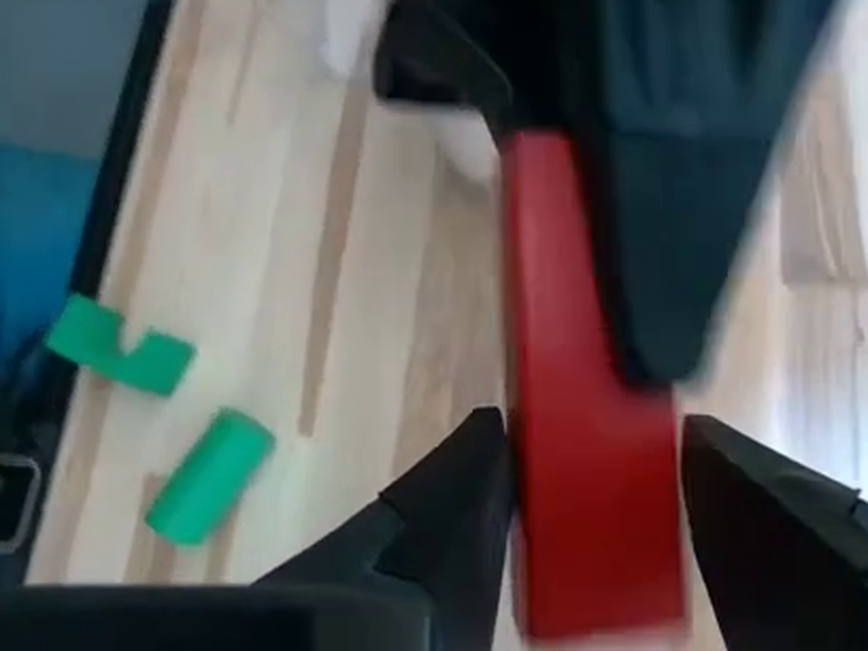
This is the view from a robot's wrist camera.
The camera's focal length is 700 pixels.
Query: How far is the bar at (586, 447) from me, looking through this camera in cm?
Result: The depth at the bar at (586, 447) is 10.4cm.
